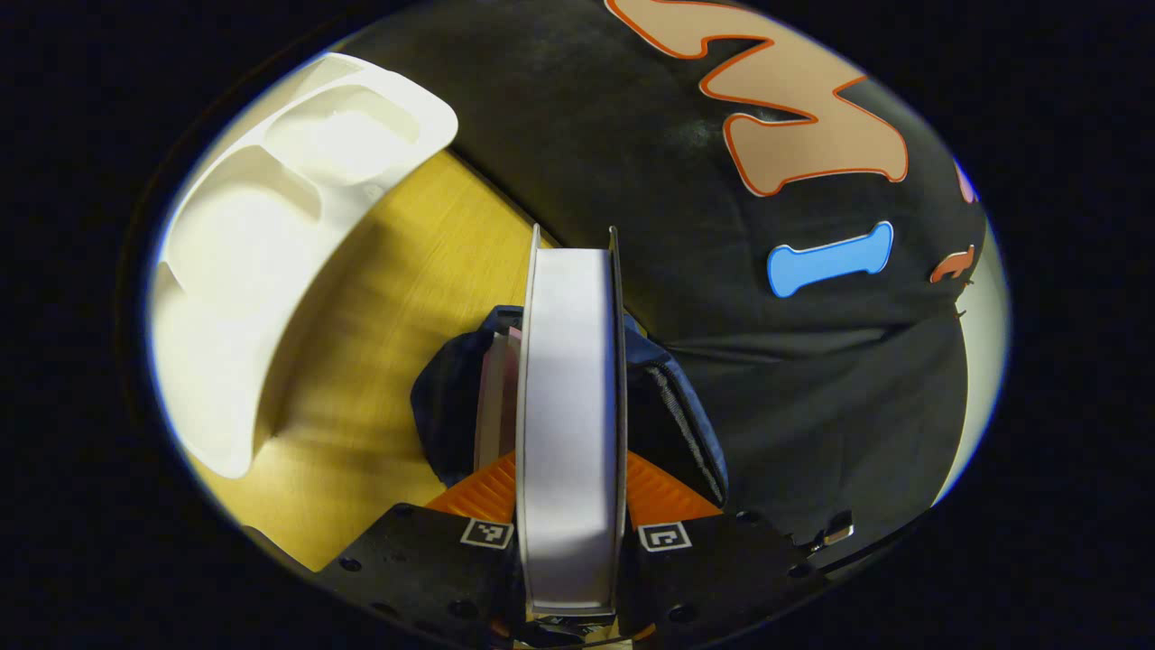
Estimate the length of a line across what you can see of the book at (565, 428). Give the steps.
Real span ≈ 4.0 cm
Edge pixels: (516, 428), (625, 430)
Apparent span = √((625 - 516)² + (430 - 428)²) = 109 px
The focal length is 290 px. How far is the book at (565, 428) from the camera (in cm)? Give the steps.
Distance = focal length · real span / apparent span = 290 · 4.0 / 109 = 10.6 cm
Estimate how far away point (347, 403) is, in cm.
19.4
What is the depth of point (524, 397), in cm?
10.5
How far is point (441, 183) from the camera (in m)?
0.308
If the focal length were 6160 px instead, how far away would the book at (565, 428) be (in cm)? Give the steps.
Distance = focal length · real span / apparent span = 6160 · 4.0 / 109 = 226.1 cm
